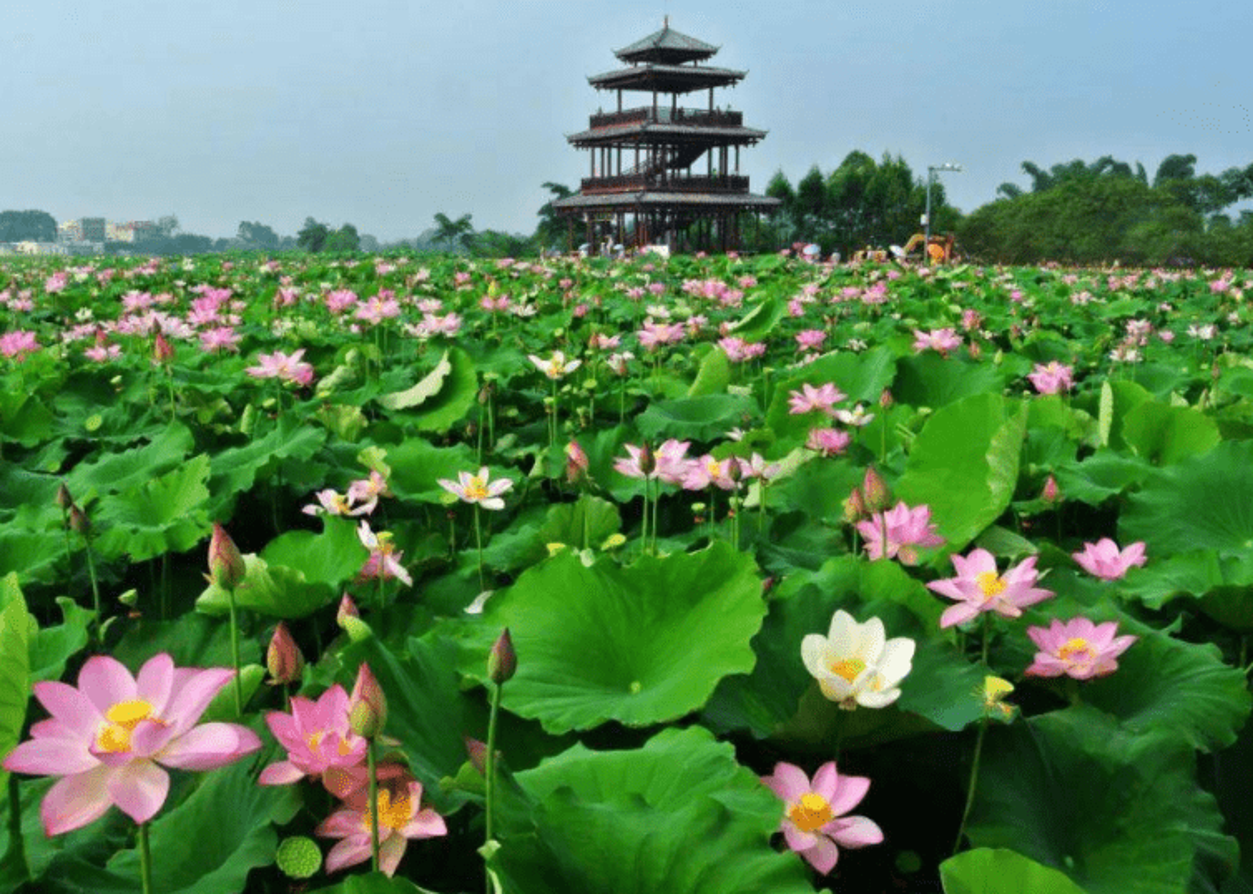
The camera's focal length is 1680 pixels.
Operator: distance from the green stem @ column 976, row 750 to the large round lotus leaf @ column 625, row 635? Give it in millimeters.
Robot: Looks like 725 millimeters.
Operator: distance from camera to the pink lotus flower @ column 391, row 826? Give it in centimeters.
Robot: Maybe 244.9 centimeters.
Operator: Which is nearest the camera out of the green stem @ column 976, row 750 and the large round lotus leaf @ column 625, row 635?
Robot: Pretty sure it's the green stem.
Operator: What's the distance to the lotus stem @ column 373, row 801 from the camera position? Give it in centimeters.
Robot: Estimated at 232.3 centimeters.
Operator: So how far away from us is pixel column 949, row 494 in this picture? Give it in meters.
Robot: It's about 4.014 meters away.
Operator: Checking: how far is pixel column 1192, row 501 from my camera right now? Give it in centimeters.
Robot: Estimated at 402.4 centimeters.
